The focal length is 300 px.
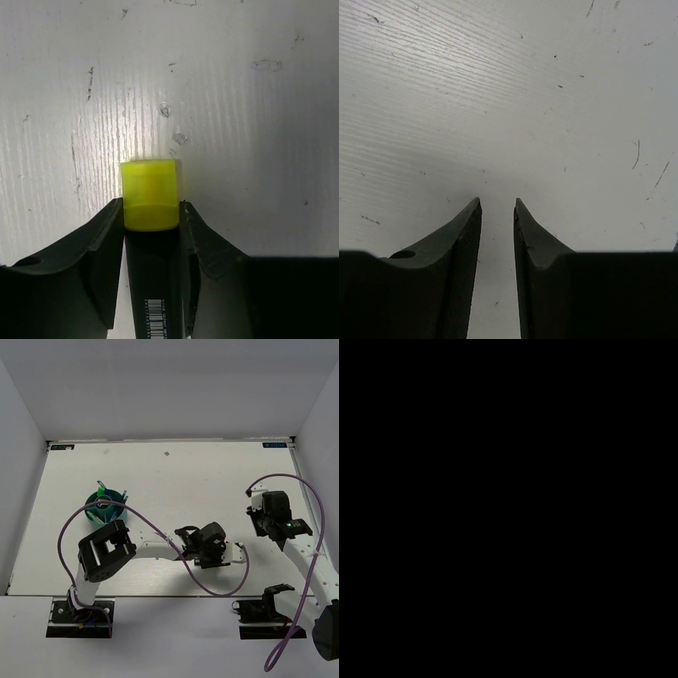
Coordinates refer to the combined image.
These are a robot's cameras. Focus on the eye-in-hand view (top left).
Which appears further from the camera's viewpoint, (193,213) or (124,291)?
(124,291)

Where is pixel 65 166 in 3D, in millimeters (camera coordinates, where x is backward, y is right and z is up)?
(-155, -55, 1)

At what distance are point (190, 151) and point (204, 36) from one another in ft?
0.176

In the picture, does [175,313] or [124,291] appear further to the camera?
[124,291]

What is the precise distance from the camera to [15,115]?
15.4cm

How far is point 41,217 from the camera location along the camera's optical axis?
0.160m

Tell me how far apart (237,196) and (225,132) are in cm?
3.2

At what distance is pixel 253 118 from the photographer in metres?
0.142

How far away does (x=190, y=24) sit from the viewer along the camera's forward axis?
0.139 meters

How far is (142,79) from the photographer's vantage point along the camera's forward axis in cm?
14.4

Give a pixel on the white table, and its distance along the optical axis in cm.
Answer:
[267, 141], 14.2 cm

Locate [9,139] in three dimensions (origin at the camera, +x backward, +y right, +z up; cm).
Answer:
(-15.6, -8.5, 1.6)

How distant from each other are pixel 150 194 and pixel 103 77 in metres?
0.062

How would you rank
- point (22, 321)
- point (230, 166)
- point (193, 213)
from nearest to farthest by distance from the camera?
point (22, 321) → point (193, 213) → point (230, 166)

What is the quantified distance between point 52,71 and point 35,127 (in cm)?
3.0

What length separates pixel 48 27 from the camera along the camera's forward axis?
0.145m

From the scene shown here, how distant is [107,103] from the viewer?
0.484 ft

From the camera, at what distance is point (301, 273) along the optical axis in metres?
0.033

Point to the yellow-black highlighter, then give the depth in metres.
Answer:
[149,197], 0.136 metres
